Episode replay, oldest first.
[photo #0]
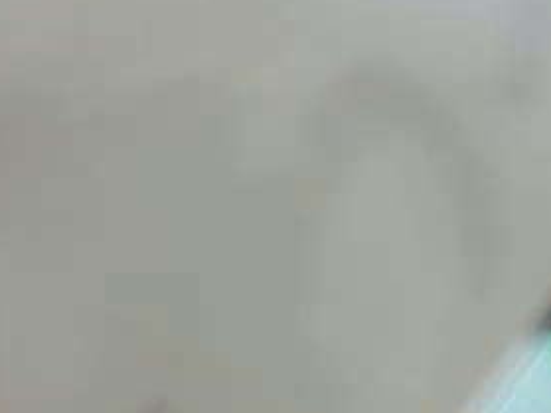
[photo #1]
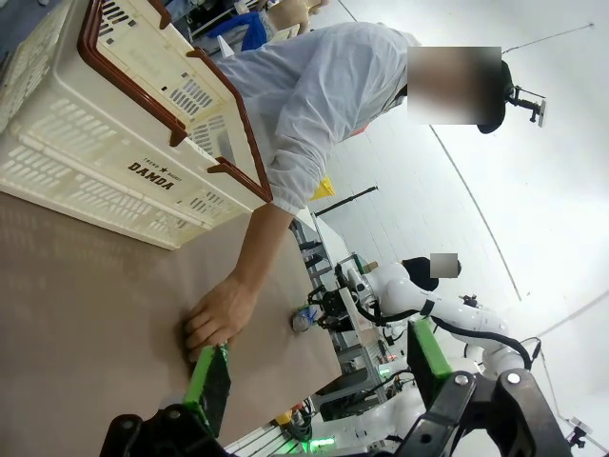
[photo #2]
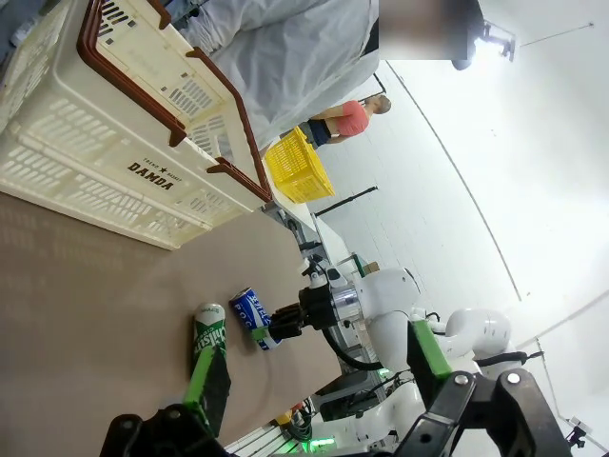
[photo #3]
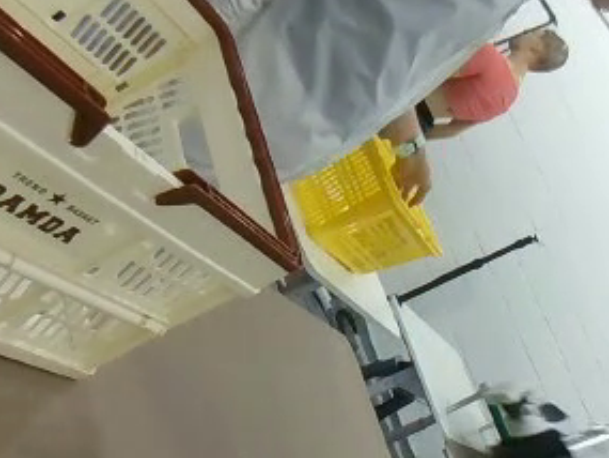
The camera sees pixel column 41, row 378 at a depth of 547 millimetres.
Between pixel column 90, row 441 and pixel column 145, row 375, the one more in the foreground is pixel column 90, row 441.
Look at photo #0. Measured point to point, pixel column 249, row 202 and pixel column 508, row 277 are 183 millimetres apart.
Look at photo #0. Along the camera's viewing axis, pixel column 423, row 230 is 395 millimetres out.
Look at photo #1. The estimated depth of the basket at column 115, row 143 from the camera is 305 millimetres.
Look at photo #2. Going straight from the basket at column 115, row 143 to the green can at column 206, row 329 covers 319 millimetres.
